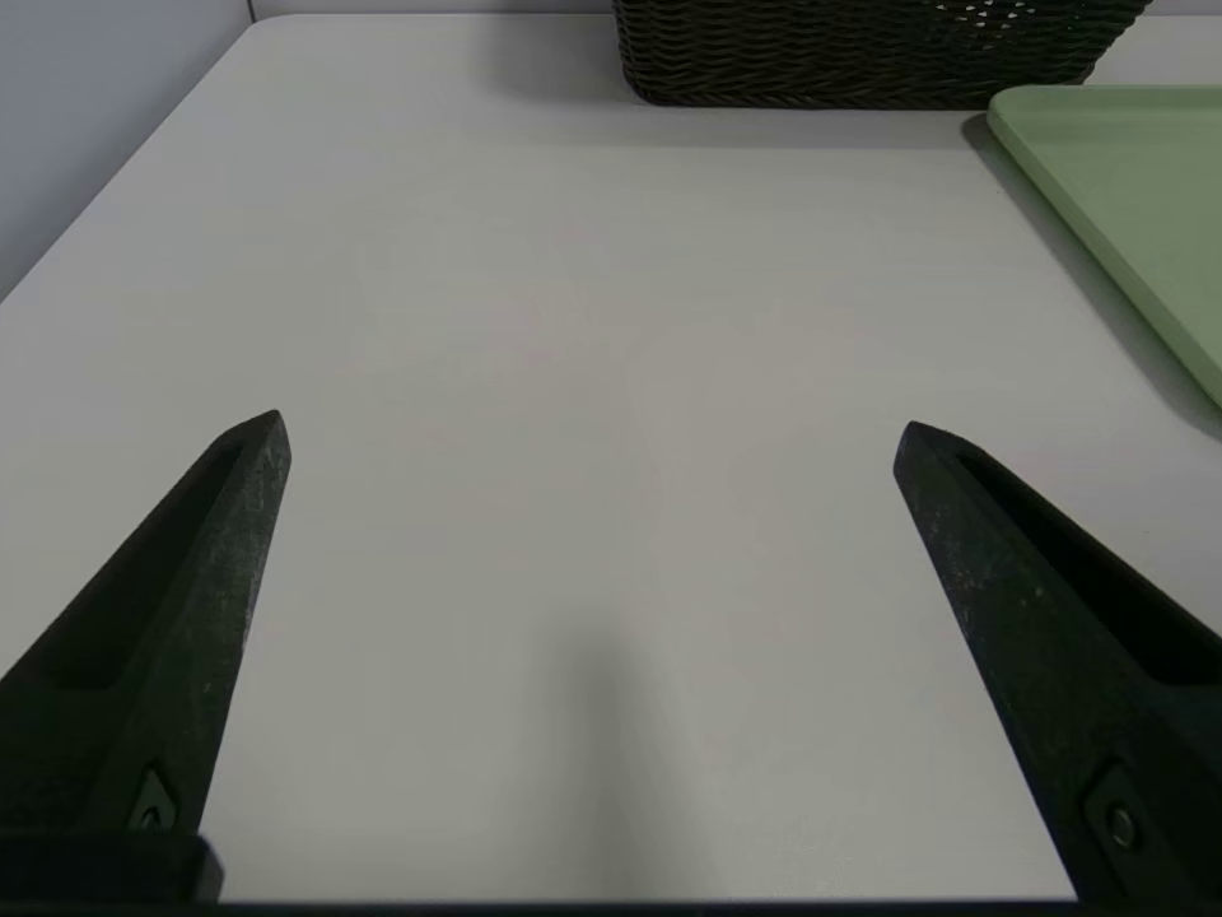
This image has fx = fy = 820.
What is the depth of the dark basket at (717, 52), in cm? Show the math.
Real size ~ 23.4 cm
Opposite edges: (621, 54), (1101, 54)
Size in the image = 1101 - 621 = 480 px
Depth = focal length * real size / size in the image = 820 * 23.4 / 480 = 40.0 cm
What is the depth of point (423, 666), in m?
0.198
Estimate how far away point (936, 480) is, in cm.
11.1
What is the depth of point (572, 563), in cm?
22.0
